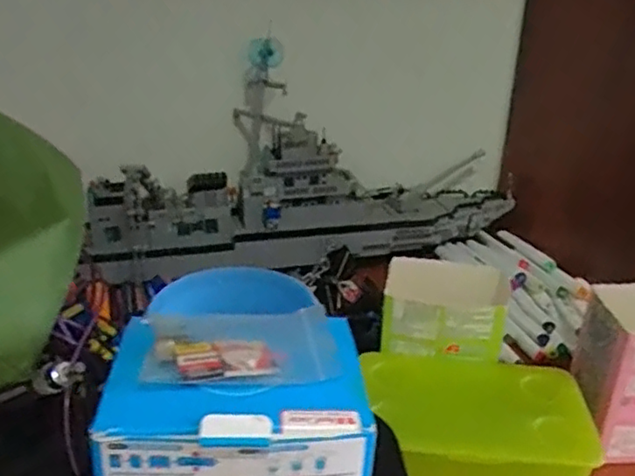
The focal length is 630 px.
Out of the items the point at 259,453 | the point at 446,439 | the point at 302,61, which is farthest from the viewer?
the point at 302,61

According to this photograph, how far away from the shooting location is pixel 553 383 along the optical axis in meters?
0.483

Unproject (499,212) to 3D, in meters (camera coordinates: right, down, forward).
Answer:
(0.251, -0.035, 0.865)

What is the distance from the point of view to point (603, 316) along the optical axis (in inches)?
19.41

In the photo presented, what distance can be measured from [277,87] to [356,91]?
9.6cm

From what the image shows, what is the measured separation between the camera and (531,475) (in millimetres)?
422

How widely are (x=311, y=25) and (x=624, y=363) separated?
1.515 ft

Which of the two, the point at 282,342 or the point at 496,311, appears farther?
the point at 496,311

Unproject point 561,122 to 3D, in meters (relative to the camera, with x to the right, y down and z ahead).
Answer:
(0.314, -0.149, 0.808)

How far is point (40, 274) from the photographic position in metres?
0.429

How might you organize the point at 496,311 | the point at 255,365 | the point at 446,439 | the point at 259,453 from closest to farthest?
the point at 259,453 → the point at 255,365 → the point at 446,439 → the point at 496,311

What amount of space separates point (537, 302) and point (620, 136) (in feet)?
0.690

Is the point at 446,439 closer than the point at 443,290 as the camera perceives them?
Yes

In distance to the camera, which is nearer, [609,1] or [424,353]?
[424,353]

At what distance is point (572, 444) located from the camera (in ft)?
1.399

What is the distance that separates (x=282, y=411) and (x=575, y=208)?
0.613 m

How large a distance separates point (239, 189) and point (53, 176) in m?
0.345

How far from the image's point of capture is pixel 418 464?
0.421 metres

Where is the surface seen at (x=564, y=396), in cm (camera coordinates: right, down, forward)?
(18.5, 11.9, 47.1)

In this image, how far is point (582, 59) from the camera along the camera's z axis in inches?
30.22

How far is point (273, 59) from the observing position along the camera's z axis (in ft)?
2.320

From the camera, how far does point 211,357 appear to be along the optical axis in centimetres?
32.8

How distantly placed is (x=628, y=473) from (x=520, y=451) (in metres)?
0.148
